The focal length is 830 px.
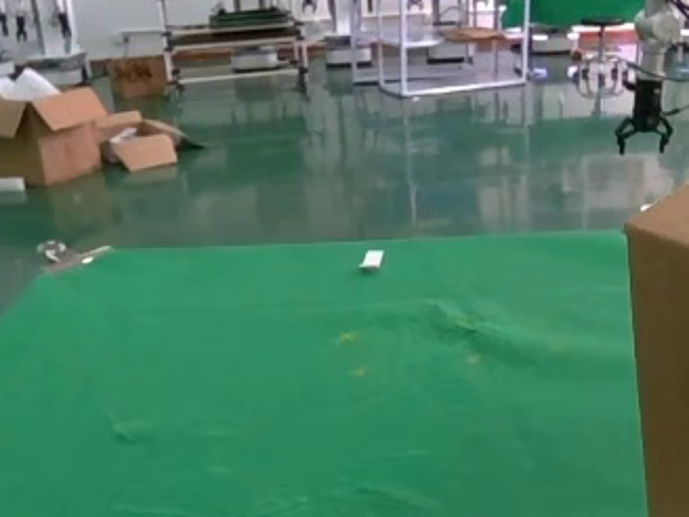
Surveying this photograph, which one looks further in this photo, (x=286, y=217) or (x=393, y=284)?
(x=286, y=217)

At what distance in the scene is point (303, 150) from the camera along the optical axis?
13.890 ft

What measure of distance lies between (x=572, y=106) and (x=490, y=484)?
14.350ft

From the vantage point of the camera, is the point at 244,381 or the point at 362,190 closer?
the point at 244,381

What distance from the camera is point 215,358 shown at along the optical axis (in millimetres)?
725

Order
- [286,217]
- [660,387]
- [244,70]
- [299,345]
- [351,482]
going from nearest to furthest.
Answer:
[660,387] → [351,482] → [299,345] → [286,217] → [244,70]

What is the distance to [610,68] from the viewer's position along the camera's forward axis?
185.72 inches

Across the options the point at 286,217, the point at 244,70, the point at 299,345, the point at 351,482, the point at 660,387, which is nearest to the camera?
the point at 660,387

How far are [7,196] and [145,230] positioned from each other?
2.872 feet

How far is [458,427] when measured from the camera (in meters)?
0.598

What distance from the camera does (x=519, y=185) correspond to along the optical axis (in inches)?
139.88

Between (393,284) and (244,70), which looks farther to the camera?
(244,70)

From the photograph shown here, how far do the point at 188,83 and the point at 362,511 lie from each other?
5299mm

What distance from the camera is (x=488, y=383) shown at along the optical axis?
0.650 metres

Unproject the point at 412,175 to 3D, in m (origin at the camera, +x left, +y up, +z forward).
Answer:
(-0.318, 0.382, 3.778)

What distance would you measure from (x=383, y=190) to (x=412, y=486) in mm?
3092

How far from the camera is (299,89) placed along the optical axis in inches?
214.69

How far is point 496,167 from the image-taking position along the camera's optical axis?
149.70 inches

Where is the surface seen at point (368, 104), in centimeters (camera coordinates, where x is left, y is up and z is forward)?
(-15.3, 93.6, 498.7)

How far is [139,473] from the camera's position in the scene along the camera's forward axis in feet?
1.897

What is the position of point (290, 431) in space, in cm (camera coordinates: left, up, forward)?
(3.8, -12.7, 61.3)

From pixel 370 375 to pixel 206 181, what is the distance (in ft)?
10.806

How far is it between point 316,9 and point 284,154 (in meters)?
1.848
